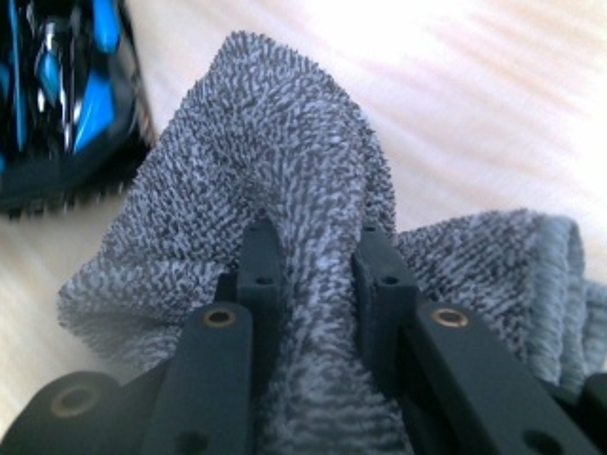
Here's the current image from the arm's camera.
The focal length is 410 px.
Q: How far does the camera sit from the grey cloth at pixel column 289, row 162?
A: 85mm
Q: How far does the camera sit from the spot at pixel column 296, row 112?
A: 88mm
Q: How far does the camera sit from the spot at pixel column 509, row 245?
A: 95mm
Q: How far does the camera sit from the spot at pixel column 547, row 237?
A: 94mm
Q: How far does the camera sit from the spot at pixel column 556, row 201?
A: 145mm
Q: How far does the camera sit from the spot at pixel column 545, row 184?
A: 148mm
